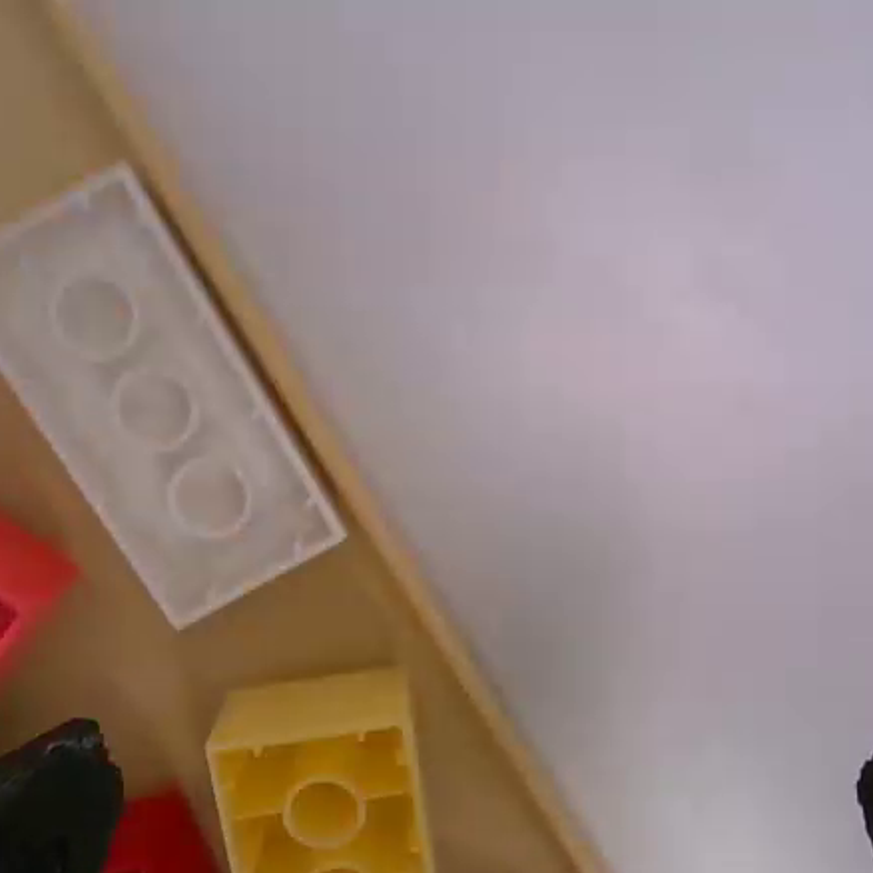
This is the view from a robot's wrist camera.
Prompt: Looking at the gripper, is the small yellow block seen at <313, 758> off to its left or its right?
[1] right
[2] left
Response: 2

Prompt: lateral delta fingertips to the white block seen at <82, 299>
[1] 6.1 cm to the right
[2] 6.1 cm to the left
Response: 2

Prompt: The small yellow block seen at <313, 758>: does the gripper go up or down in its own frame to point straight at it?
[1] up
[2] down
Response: 2

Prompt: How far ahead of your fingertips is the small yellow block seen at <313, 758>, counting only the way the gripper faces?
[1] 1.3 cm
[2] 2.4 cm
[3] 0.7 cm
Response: 2

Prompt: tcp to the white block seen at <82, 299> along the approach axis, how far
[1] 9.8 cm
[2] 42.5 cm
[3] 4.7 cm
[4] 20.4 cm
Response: 3

